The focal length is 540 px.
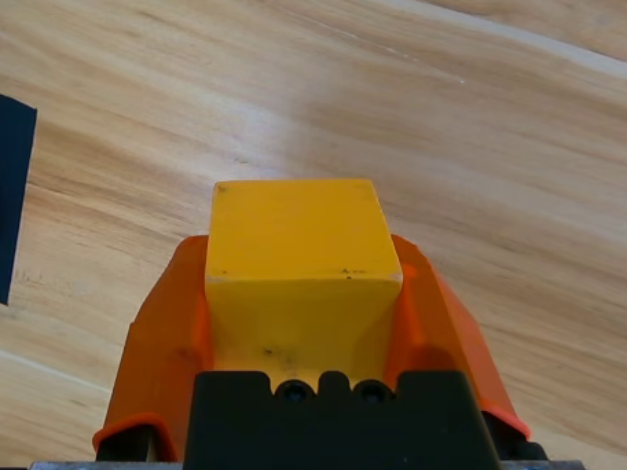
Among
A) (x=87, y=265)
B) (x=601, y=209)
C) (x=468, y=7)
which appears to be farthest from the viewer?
(x=87, y=265)

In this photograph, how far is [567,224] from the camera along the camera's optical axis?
0.23 m

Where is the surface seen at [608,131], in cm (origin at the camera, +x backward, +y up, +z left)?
(-21.2, 4.0, -11.2)

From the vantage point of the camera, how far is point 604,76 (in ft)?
0.68

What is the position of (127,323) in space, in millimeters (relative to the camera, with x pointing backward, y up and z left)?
(-258, -43, 91)

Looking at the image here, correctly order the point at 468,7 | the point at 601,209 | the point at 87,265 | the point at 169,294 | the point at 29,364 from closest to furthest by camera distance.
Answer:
the point at 169,294 < the point at 468,7 < the point at 601,209 < the point at 87,265 < the point at 29,364

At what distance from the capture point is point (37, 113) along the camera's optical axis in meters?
0.23

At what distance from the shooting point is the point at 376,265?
120mm

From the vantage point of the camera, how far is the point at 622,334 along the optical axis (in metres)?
0.24

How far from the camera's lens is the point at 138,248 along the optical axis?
244 mm

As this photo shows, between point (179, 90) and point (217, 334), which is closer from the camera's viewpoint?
point (217, 334)

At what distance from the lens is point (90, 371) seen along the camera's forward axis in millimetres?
269

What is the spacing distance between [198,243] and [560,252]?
0.527 ft

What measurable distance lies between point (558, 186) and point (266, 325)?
5.93 inches

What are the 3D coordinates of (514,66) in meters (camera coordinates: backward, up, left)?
(-0.207, 0.064, -0.076)

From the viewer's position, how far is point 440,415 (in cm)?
7.8

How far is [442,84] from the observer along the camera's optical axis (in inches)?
8.31

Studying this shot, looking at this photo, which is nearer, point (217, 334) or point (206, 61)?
point (217, 334)

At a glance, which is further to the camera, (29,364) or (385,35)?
(29,364)

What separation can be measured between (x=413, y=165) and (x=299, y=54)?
0.06 meters

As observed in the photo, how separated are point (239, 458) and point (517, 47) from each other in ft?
0.62

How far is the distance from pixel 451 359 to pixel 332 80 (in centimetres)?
14.2

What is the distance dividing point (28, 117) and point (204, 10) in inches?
3.66
